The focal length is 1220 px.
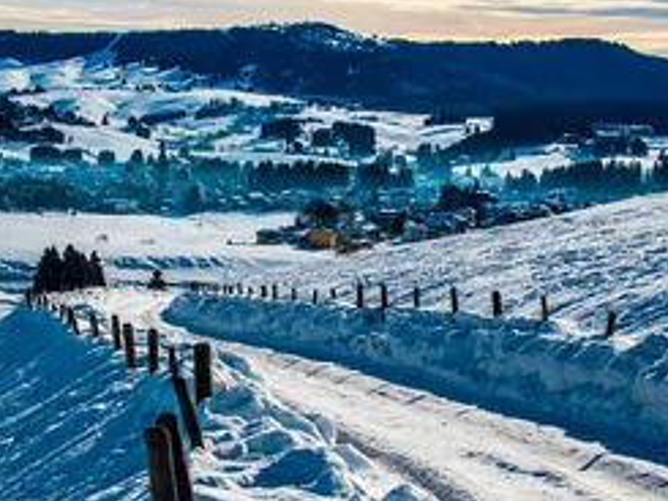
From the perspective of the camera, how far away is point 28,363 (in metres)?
30.9

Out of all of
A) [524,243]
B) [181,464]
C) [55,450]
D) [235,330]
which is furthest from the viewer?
[524,243]

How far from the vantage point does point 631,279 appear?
36.6 m

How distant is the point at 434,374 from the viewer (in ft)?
87.2

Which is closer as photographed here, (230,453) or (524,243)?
(230,453)

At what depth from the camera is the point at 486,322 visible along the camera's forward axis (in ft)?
93.0

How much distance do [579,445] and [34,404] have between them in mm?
11540

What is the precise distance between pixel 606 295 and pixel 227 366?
1643cm

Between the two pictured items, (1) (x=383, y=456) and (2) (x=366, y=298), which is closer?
(1) (x=383, y=456)

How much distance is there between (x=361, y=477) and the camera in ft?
44.7

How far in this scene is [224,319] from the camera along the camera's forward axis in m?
47.7

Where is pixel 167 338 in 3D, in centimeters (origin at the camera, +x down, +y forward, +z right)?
(262, 3567, -492)

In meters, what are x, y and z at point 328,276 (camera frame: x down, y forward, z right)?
(1.56, 72.77, -0.37)

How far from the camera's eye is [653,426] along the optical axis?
18.5 metres

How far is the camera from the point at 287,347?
118 feet

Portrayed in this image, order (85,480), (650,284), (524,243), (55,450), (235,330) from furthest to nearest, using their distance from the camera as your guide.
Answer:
(524,243) > (235,330) > (650,284) > (55,450) > (85,480)

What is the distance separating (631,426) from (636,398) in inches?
32.5

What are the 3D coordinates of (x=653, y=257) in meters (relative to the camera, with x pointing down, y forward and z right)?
(0.24, 40.36, 10.30)

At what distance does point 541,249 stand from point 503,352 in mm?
28987

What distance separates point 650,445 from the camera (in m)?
17.1

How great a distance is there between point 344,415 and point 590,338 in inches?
200

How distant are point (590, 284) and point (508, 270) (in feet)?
29.3

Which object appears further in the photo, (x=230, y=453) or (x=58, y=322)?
(x=58, y=322)
